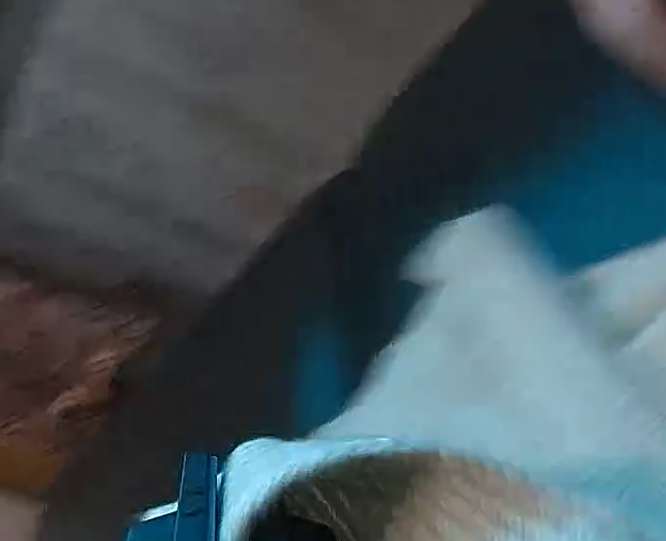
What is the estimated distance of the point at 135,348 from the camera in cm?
72.0

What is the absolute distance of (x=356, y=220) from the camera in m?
0.389

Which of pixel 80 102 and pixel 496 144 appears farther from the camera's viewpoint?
pixel 80 102

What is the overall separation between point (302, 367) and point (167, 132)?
1.275ft

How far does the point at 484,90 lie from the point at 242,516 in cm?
29.3

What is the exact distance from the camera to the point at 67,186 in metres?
0.684

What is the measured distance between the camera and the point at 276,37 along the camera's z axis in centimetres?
57.2

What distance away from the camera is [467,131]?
327mm

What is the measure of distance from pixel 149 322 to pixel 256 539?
0.649 metres

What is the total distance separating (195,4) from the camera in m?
0.537

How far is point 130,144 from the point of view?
0.650 metres

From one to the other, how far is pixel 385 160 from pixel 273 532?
0.322 m

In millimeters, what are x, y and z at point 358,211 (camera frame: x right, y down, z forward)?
(17, -38, 392)

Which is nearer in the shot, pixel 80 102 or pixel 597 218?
pixel 597 218

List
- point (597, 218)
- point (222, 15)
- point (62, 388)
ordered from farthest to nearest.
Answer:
point (62, 388) → point (222, 15) → point (597, 218)

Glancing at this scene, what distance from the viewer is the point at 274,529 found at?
9.2 cm

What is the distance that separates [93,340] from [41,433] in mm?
253

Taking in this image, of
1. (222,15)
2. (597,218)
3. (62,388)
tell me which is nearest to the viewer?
(597,218)

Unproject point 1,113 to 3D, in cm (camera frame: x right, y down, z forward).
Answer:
(-36.9, -18.4, 59.8)

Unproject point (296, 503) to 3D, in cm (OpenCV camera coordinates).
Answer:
(-0.5, 4.0, 10.0)

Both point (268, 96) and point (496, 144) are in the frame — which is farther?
point (268, 96)

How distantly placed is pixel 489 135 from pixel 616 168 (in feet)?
0.298

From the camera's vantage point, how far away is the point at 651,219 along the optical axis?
210 mm
